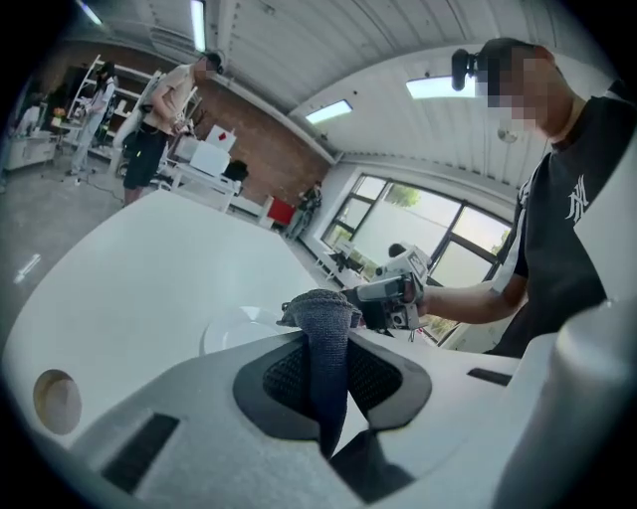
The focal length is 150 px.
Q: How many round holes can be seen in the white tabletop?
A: One
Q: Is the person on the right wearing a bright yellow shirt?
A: No, the person on the right is wearing a dark T-shirt.
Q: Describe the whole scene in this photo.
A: A gripper in the foreground holds a dark knitted item over a white table, and a person in a dark T-shirt stands on the right near a handheld device. Behind them is a bright workshop-like room with other people, shelves, a brick wall and large windows.
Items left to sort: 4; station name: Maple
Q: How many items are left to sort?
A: There are 4 items left to sort.
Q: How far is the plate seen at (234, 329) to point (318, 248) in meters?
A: 3.68 m.
